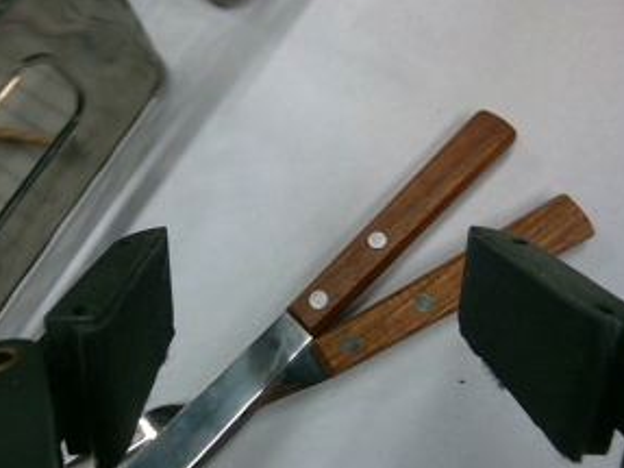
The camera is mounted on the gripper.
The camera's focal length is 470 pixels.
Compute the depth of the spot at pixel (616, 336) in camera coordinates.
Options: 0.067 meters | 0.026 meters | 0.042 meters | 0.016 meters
0.067 meters
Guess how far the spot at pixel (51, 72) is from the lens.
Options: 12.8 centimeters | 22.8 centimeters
12.8 centimeters
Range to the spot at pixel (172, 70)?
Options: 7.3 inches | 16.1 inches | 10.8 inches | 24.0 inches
7.3 inches
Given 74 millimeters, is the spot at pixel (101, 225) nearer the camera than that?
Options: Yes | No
No
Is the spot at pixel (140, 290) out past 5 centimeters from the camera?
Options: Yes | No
Yes
